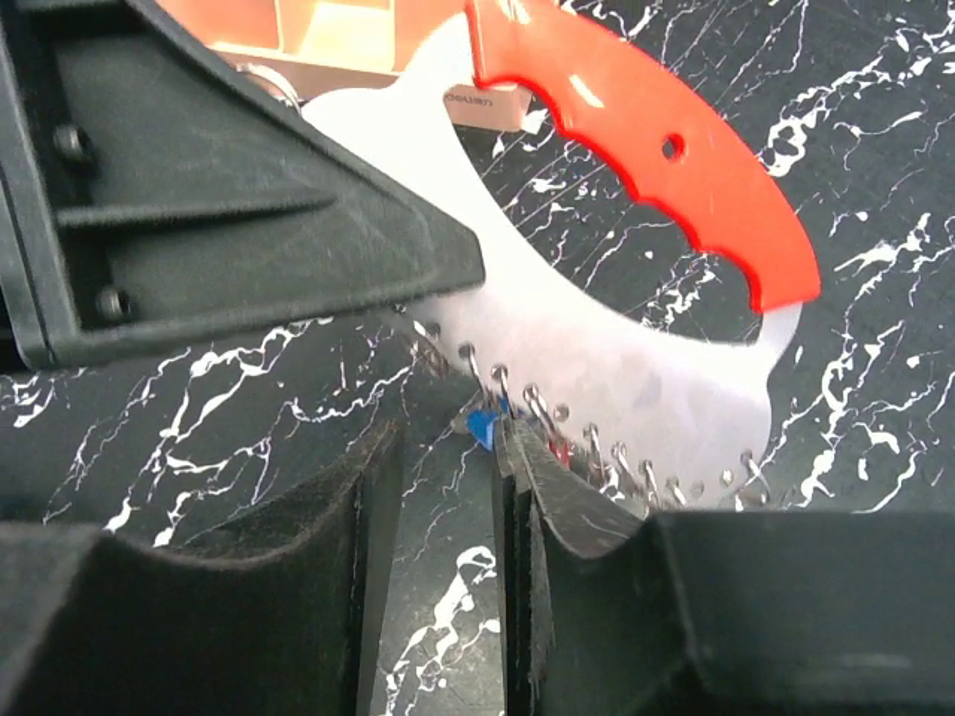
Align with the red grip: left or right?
right
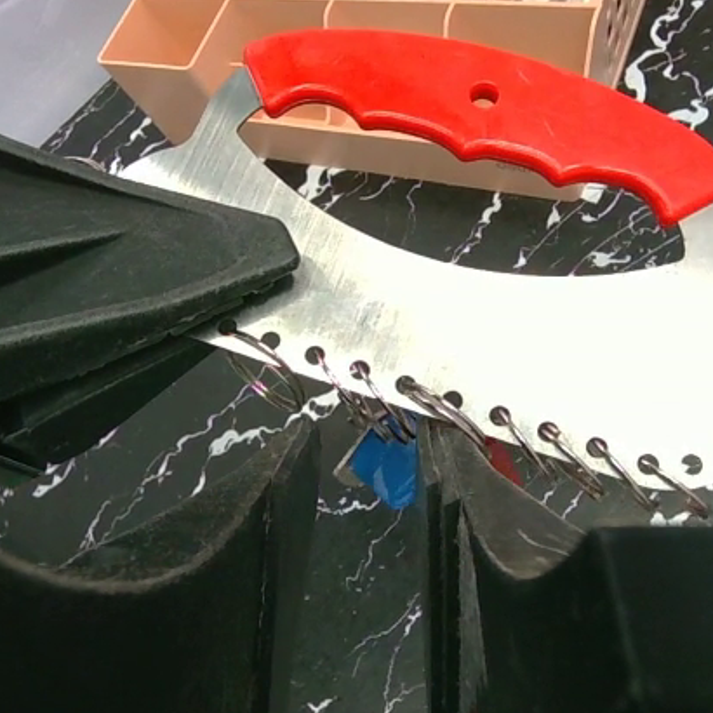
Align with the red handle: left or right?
right
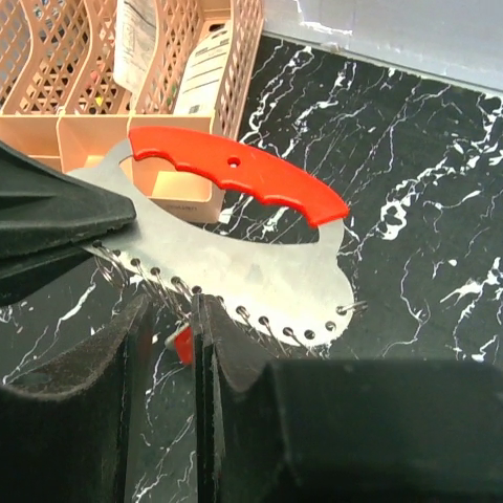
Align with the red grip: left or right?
right
